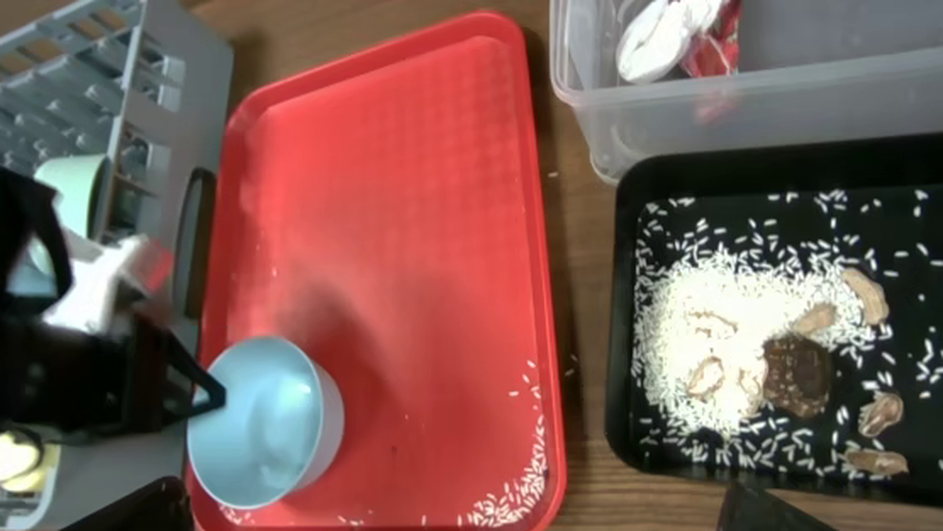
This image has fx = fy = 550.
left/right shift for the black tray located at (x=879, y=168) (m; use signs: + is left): -0.23
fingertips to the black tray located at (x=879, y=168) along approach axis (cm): 24
